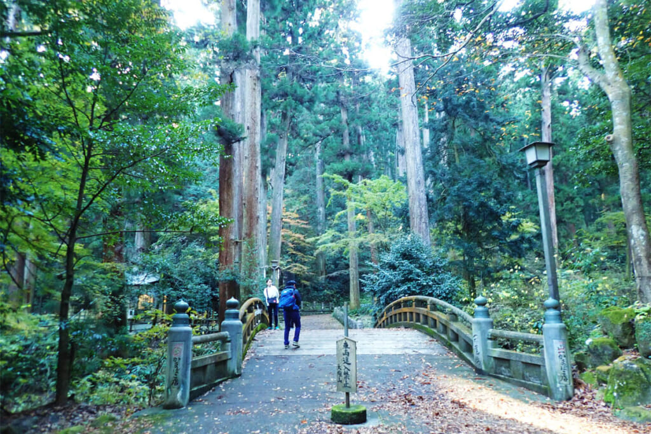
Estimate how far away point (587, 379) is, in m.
6.012
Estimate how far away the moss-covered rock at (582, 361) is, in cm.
636.7
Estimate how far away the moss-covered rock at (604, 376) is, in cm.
579.7
